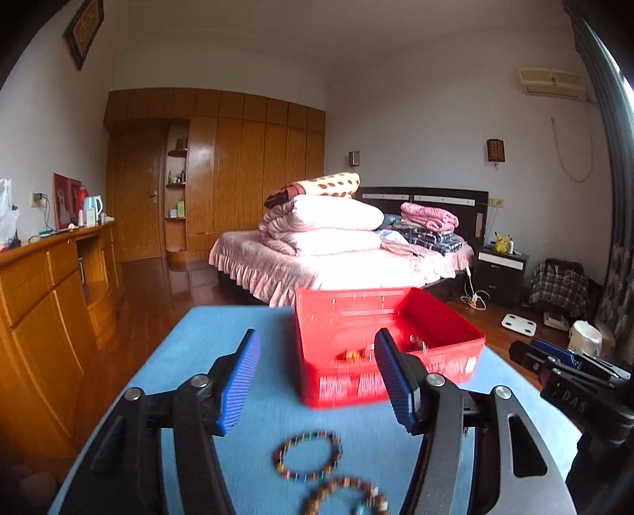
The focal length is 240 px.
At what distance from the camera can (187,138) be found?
9.036ft

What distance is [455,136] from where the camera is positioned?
6.957 ft

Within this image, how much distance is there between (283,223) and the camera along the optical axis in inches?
51.78

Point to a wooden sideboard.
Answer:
(48, 301)

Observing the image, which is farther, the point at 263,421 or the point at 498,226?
the point at 498,226

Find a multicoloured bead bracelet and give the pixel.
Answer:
(307,456)

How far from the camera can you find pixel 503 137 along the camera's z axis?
1.672 m

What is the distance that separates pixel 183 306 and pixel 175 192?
212.9 centimetres

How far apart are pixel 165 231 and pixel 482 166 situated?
4239 mm

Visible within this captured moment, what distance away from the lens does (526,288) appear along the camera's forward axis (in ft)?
5.456

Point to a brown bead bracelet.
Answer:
[345, 495]

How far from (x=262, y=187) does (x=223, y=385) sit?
3.734m

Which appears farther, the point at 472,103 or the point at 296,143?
the point at 296,143

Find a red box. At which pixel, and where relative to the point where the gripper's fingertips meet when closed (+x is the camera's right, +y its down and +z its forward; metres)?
[356, 384], offset (0.044, 0.090, 0.112)

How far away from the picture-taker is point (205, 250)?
3214 mm

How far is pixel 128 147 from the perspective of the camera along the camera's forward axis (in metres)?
2.493

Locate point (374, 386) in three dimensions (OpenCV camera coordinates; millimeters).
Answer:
(64, 131, 247)

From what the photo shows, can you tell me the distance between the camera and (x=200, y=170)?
2.877 m

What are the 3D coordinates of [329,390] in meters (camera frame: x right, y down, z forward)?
(0.014, 0.131, 0.241)

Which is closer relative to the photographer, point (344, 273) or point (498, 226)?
point (344, 273)

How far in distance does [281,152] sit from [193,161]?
139.5 centimetres
